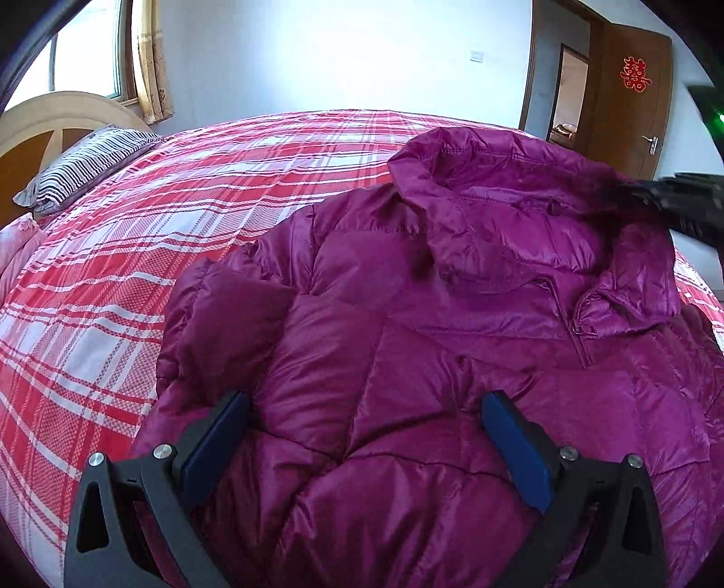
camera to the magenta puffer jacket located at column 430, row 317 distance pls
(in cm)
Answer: Roughly 13.2cm.
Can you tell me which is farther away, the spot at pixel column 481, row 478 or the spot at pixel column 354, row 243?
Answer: That would be the spot at pixel column 354, row 243.
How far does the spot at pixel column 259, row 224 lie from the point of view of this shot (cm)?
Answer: I'd say 22.5cm.
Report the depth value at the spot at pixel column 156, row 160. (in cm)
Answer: Depth: 48.6cm.
